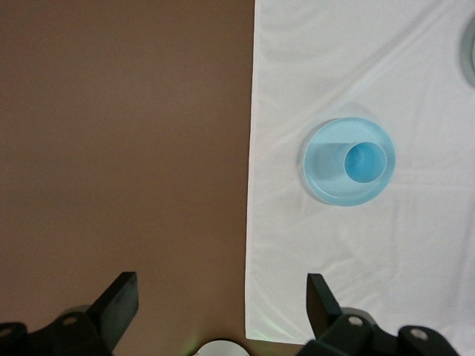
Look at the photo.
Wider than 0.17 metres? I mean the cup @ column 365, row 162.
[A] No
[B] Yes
[A] No

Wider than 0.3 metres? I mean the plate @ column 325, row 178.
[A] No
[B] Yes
[A] No

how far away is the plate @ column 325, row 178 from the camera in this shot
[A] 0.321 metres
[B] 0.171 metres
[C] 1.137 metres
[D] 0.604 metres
[D] 0.604 metres

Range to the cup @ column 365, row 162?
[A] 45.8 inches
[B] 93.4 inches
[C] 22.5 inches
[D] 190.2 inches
[C] 22.5 inches

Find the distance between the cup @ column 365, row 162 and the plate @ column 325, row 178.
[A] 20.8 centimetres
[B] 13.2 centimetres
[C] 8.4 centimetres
[C] 8.4 centimetres

